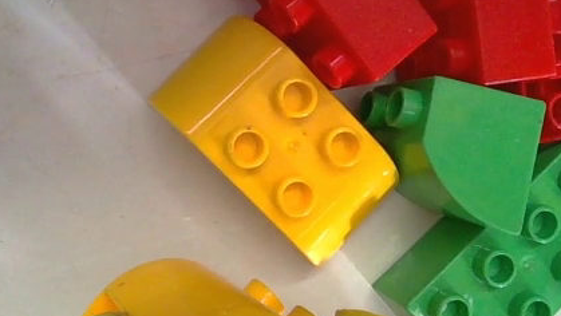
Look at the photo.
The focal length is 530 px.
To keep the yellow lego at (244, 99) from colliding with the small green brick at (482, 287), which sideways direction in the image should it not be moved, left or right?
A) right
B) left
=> A)
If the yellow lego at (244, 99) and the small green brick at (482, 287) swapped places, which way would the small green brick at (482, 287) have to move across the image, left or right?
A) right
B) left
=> B)
